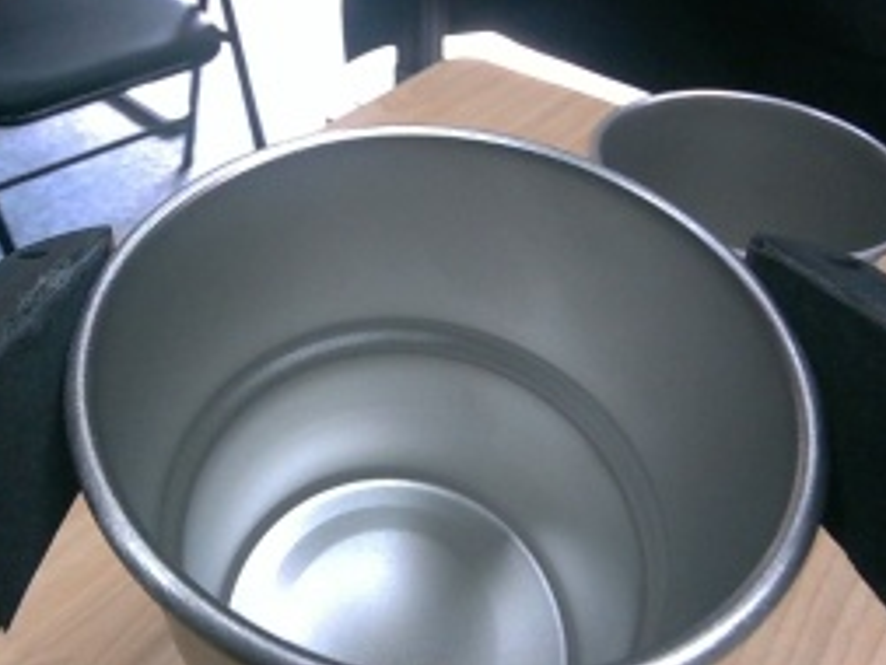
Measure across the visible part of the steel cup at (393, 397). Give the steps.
Real span ≈ 7.6 cm
Edges: (68, 397), (814, 397)
Span in pixels = 814 - 68 = 746 px
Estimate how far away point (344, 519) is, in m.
0.127
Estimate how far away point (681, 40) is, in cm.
131.8
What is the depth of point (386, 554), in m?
0.122
